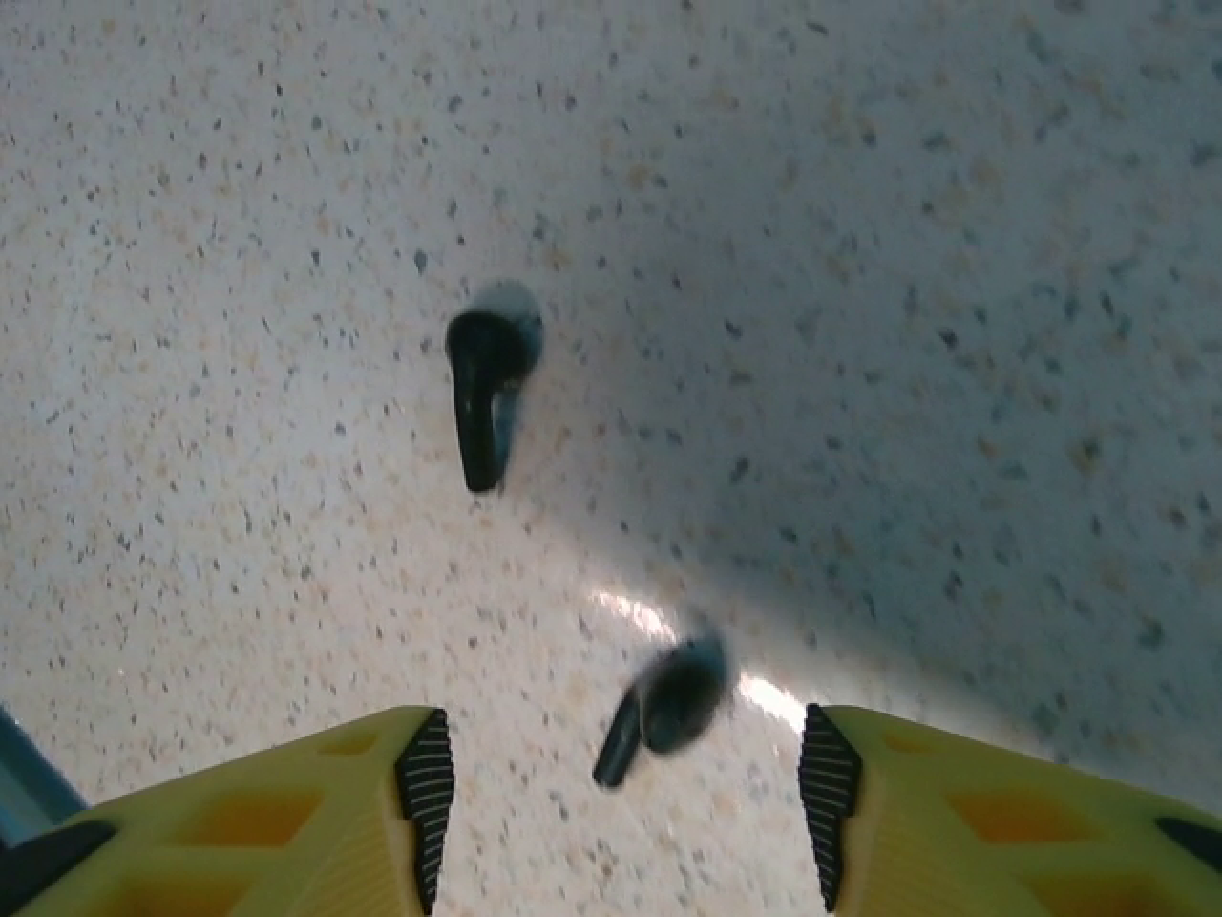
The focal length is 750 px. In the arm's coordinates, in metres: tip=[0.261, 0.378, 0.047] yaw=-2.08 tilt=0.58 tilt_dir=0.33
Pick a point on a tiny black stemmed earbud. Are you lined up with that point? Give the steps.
Tiny black stemmed earbud: at (489, 354)
Going straight down, the gripper lands at: (716, 657)
Offset right in the picture ~ -0.036 m
Offset up in the picture ~ 0.051 m
Picture right, in the arm's axes = (cos(yaw), sin(yaw)) = (cos(-2.08), sin(-2.08)) = (-0.487, -0.873)
Picture up, in the arm's axes = (-sin(yaw), cos(yaw)) = (0.873, -0.487)
Move = offset right * picture right + offset up * picture up = -0.036 * (-0.487, -0.873) + 0.051 * (0.873, -0.487) = (0.062, 0.007) m
New position = tip + move = (0.261, 0.378) + (0.062, 0.007) = (0.323, 0.385) m
Distance to move = sqrt(0.062**2 + 0.007**2) = 0.062 m
Lined up (within 0.02 m)? 0.062 >= 0.02, so no
